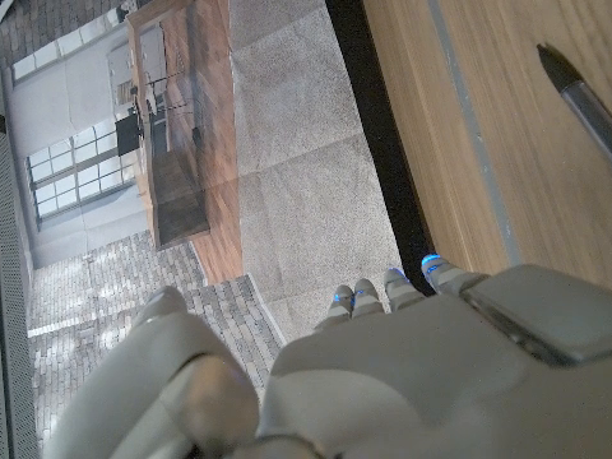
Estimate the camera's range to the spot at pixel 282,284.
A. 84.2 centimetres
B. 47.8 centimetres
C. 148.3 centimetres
B
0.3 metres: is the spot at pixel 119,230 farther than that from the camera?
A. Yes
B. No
A
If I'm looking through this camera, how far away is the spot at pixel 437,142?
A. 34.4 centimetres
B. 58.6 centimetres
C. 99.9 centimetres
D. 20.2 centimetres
A
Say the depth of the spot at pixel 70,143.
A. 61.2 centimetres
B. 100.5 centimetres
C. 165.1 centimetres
A
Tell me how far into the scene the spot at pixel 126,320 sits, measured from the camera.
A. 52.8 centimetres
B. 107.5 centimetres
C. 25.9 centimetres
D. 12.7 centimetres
A
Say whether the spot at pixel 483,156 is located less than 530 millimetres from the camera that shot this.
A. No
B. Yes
B
